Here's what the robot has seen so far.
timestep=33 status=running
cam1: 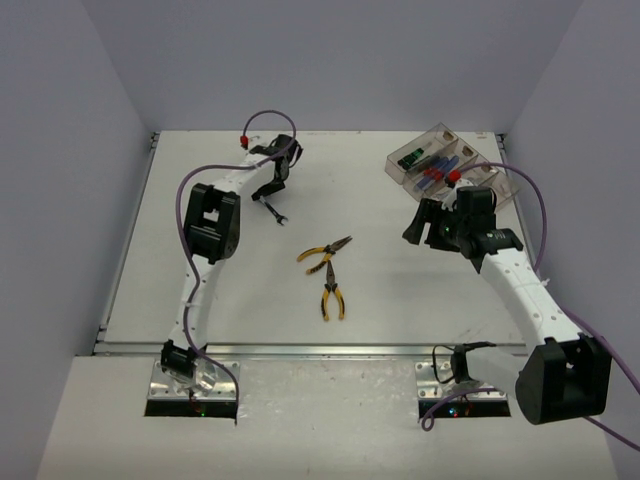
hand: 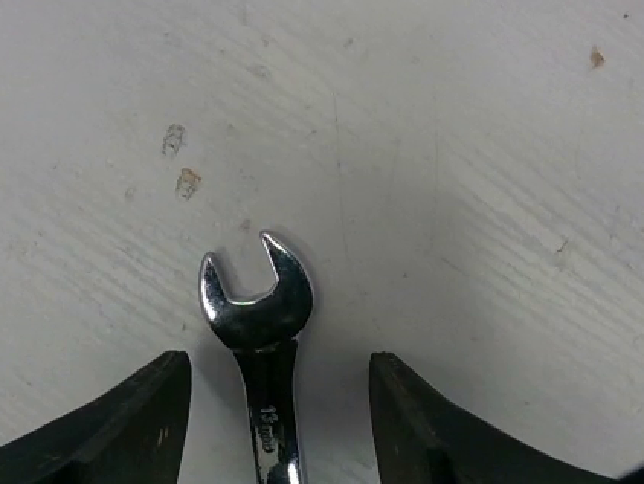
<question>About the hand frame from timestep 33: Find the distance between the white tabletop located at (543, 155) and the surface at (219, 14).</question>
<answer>Somewhere around 7.9 cm.</answer>
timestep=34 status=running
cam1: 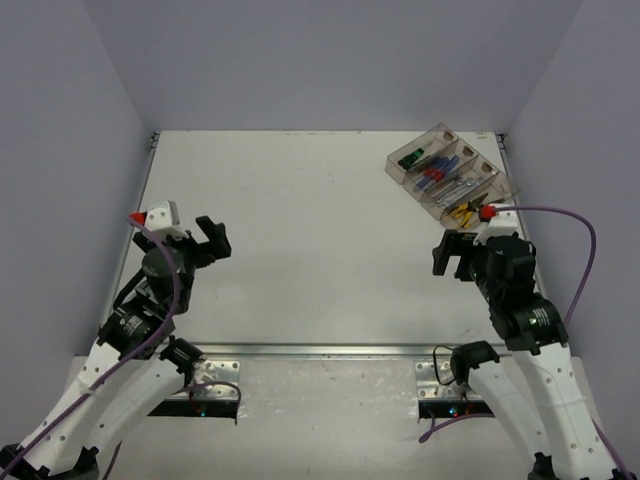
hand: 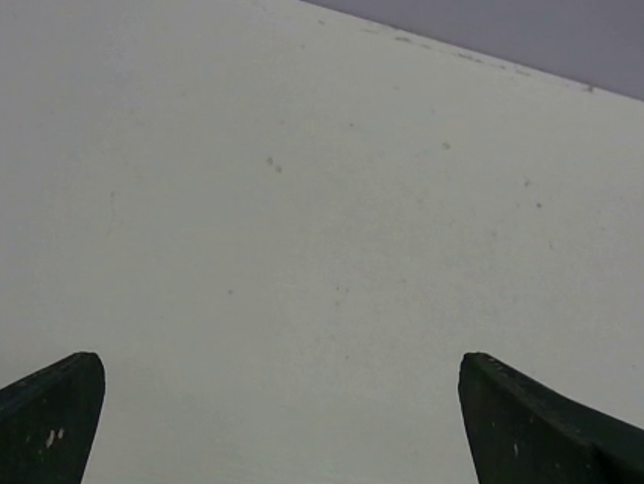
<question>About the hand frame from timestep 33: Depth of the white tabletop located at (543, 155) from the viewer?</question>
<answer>I'd estimate 13.4 cm.</answer>
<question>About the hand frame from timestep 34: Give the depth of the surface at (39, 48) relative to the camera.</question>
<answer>Estimated at 52.9 cm.</answer>
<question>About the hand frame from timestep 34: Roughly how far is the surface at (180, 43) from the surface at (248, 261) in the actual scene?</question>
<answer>The distance is about 24.3 cm.</answer>
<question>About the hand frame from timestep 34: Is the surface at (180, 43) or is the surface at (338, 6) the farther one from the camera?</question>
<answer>That would be the surface at (338, 6).</answer>
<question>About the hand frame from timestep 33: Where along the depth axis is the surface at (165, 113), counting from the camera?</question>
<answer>Estimated at 14.2 cm.</answer>
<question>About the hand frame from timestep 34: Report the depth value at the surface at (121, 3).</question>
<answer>Roughly 58.6 cm.</answer>
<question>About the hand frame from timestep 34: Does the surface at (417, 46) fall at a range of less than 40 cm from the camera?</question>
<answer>no</answer>
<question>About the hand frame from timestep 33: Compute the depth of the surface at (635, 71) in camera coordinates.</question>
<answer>13.0 cm, roughly.</answer>
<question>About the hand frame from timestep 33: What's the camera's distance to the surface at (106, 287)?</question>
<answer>It's 14.9 cm away.</answer>
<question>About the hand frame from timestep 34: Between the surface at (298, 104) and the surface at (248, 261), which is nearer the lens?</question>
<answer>the surface at (248, 261)</answer>
